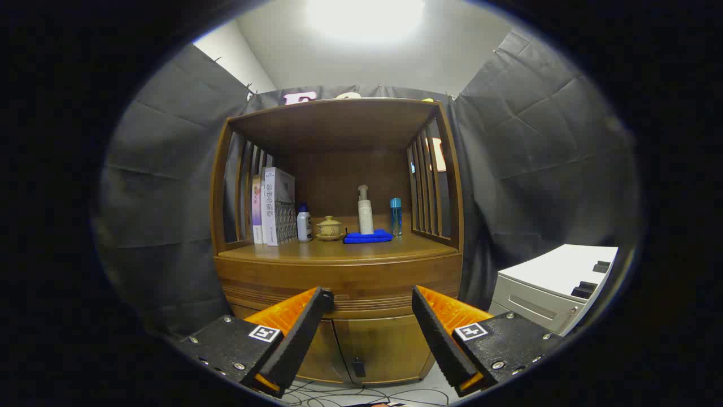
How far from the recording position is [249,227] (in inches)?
18.42

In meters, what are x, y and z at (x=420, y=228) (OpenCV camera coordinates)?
(0.169, 0.063, 0.574)

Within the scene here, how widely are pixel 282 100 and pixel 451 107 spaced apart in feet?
4.933

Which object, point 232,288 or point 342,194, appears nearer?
point 232,288

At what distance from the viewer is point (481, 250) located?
3.302 ft

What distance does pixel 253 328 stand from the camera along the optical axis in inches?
2.41

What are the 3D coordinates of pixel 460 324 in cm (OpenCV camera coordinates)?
(5.2, 7.3, 7.4)

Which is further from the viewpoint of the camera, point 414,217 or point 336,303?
point 414,217

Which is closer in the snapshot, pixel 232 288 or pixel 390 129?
pixel 232 288

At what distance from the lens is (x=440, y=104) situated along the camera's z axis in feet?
1.183

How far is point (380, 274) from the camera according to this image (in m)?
0.321

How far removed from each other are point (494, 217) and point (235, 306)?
126.8 cm

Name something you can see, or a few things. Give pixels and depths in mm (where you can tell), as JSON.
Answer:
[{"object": "white-grey cabinet", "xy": [551, 288]}, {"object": "folded blue cloth", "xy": [367, 237], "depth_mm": 506}, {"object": "brown wooden cabinet", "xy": [339, 271], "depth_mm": 317}, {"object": "countertop stand upright books", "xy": [275, 206], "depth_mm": 468}, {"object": "slim blue bottle", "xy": [396, 216], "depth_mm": 591}, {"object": "dark handle", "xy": [358, 367]}]

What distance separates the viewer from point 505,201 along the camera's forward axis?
0.852 metres

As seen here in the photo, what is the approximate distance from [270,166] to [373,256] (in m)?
0.563

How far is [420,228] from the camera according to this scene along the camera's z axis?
57.4cm

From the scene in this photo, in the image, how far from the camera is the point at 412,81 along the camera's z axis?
158.7 cm

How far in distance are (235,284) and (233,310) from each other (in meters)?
0.101
